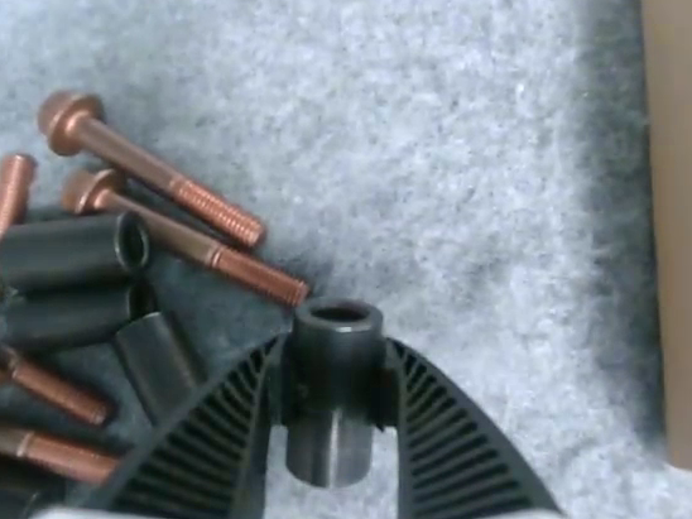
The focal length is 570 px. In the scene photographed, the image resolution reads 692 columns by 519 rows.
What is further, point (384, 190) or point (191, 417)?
point (384, 190)

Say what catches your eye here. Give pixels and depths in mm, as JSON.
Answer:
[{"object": "upright black sleeve", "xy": [332, 385], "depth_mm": 116}]

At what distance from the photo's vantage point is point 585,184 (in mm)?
161

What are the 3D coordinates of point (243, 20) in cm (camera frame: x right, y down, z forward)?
(-3.3, -7.6, 18.2)

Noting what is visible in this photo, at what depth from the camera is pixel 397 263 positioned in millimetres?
159

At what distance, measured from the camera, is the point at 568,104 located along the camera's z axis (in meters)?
0.168

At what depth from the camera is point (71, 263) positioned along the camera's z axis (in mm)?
147

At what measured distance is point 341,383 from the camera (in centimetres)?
11.6

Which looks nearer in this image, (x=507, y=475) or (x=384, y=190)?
(x=507, y=475)

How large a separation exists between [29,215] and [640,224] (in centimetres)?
17.6

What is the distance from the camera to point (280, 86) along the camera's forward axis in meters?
0.176

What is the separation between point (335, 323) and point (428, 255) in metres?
0.052

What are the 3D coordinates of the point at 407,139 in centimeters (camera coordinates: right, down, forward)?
(1.8, -3.6, 16.8)

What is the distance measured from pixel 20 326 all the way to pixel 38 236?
23 mm

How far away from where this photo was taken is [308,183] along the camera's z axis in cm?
16.7

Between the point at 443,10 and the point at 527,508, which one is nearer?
the point at 527,508

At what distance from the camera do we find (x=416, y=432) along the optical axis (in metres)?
0.098

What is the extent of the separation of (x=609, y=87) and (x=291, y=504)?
148 mm
